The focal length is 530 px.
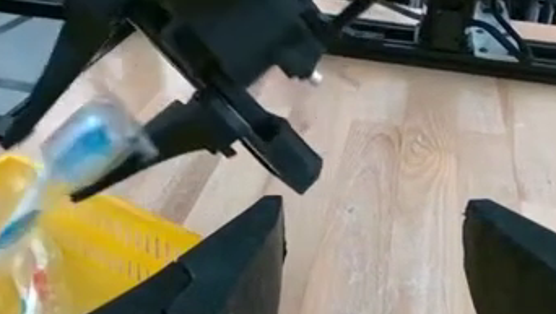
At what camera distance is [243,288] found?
0.239ft

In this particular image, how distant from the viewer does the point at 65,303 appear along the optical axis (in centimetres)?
31.1

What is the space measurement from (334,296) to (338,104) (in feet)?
0.74

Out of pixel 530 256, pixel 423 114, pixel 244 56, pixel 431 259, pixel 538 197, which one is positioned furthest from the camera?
pixel 423 114

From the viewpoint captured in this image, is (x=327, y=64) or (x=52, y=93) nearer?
(x=52, y=93)

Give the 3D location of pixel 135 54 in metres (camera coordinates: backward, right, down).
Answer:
(-0.577, -0.153, -0.112)

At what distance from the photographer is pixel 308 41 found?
0.20 metres

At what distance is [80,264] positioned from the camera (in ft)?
1.06

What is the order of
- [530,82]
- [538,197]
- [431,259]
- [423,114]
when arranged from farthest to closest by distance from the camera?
[530,82] → [423,114] → [538,197] → [431,259]

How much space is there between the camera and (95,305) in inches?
12.36

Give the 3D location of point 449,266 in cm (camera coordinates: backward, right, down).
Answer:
(-33.6, 11.1, 7.0)

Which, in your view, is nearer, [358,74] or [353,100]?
[353,100]

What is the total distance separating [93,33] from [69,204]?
0.432 ft

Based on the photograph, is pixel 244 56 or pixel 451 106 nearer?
pixel 244 56

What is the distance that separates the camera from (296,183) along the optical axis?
0.25m

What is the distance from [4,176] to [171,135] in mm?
152

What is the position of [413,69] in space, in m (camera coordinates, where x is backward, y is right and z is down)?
(-0.562, 0.149, -0.096)

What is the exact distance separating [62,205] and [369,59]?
0.37 m

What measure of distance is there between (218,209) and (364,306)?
0.13m

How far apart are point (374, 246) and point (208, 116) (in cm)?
17.0

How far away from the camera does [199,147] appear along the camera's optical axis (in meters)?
0.24

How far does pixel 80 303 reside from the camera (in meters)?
0.32

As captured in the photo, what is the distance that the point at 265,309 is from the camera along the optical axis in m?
0.09
